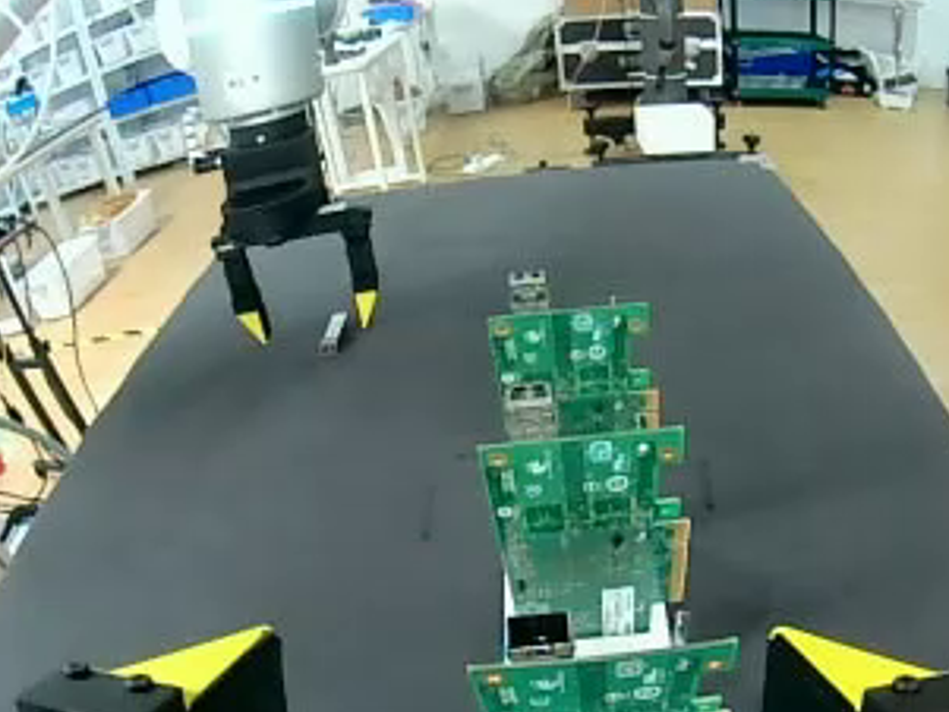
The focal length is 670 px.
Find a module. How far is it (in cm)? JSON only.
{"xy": [565, 367], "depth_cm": 27.6}
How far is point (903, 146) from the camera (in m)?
2.870
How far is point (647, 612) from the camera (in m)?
0.268
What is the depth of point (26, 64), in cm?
326.2
